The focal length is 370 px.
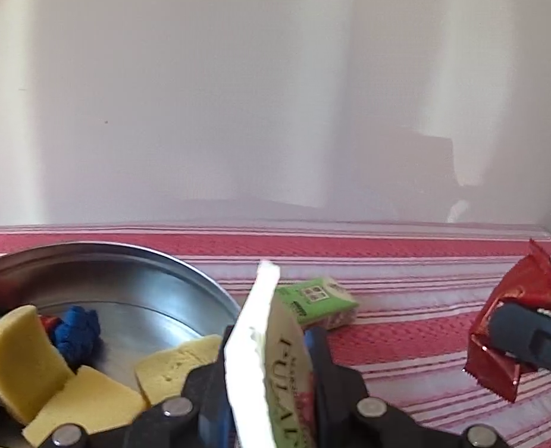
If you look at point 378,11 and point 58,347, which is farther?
point 378,11

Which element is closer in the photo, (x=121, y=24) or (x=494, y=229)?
(x=121, y=24)

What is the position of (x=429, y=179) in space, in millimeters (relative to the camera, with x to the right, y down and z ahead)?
(237, -71, 531)

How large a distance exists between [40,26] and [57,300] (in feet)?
1.06

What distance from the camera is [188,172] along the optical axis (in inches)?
17.98

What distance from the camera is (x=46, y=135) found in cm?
39.2

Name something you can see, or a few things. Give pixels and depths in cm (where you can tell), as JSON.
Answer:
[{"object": "red wrapper", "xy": [522, 291]}, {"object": "round metal tin", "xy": [189, 284], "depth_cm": 27.6}]

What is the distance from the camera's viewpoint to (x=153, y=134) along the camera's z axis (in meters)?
0.42

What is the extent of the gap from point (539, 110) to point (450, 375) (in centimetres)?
51.7

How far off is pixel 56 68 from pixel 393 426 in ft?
1.55

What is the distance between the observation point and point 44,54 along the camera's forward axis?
0.35m

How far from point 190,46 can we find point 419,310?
15.64 inches

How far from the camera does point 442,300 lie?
0.40 metres

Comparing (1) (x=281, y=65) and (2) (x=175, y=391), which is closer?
(2) (x=175, y=391)

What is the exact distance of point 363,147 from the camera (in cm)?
48.9

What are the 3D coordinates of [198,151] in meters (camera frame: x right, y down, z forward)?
(-0.096, -0.091, 0.447)

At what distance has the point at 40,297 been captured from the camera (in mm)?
277

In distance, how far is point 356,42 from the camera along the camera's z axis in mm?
420
